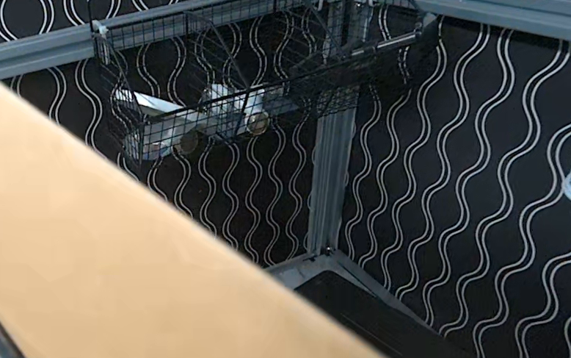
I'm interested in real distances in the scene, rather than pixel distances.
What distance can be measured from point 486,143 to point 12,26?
1.854ft

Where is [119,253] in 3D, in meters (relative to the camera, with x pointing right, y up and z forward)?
(-0.025, -0.010, 0.071)

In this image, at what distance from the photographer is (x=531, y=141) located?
650 millimetres

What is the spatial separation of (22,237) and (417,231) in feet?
2.461

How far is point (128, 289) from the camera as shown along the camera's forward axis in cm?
7.2

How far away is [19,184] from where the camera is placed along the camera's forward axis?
79mm

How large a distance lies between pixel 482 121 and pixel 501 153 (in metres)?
0.040

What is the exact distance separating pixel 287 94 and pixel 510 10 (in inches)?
8.72

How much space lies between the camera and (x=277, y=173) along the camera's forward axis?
0.859 m

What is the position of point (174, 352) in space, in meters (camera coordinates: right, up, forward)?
(-0.016, -0.024, 0.070)

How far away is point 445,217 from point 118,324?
71.7 cm

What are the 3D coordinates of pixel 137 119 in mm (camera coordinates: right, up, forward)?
(-164, 63, 539)

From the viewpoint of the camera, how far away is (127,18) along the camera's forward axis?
23.15 inches

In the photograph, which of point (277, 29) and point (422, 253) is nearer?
point (277, 29)

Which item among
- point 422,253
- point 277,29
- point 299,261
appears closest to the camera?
point 277,29

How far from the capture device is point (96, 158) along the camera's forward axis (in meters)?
0.069

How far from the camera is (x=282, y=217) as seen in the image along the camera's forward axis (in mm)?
904

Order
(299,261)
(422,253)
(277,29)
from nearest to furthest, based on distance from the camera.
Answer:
(277,29)
(422,253)
(299,261)

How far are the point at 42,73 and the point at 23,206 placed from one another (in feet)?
1.812

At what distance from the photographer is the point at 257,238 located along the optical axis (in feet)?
2.913

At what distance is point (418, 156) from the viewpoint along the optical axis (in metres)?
0.774

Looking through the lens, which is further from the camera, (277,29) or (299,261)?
(299,261)
